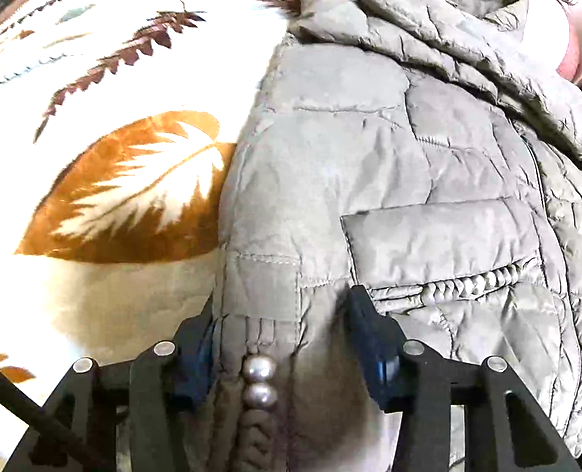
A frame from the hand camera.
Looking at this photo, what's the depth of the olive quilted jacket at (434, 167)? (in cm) 15.7 cm
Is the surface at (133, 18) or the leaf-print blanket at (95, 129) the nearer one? the leaf-print blanket at (95, 129)
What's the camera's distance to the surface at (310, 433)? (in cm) 8.2 cm
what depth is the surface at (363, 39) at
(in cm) 18.4 cm
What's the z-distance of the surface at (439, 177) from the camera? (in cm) 15.5 cm
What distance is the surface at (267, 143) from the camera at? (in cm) 13.8 cm
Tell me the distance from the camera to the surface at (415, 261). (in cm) 12.7 cm
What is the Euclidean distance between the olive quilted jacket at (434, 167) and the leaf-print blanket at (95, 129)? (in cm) 22.7 cm
